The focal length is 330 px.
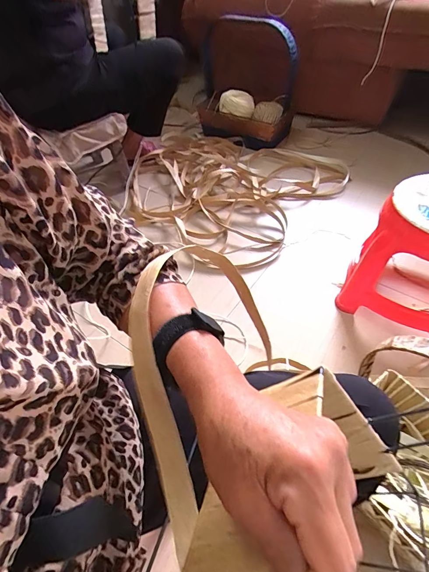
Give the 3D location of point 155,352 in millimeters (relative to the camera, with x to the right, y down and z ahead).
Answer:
(-47, 53, 266)

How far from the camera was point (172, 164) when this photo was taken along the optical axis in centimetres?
153.7

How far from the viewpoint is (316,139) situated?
1.731 m

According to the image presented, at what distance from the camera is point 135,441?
364 mm

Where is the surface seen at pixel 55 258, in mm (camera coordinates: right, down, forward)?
(-124, -22, 258)

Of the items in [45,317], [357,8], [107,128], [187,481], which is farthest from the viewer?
[357,8]

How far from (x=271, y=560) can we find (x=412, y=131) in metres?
1.914

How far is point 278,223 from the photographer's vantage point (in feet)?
4.002

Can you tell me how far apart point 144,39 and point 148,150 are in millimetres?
442

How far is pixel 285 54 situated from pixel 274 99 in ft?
0.711

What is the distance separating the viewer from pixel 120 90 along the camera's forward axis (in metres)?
1.255

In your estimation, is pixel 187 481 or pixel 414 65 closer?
pixel 187 481

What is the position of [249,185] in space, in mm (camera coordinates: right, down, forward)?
(147, -418, 1388)

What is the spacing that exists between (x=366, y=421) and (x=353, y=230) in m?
0.983

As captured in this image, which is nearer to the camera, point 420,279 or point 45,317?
point 45,317

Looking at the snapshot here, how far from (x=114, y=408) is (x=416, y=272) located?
1.029 metres

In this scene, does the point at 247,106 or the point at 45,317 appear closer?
the point at 45,317

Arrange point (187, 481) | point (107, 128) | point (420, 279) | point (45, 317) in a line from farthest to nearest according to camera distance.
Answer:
point (107, 128) > point (420, 279) > point (187, 481) > point (45, 317)

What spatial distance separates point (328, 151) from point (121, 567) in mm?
1804

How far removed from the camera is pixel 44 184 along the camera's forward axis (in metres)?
0.238

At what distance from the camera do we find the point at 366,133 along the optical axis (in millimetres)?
1642

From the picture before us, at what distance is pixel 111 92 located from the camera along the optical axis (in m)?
1.234

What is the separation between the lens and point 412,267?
3.516ft
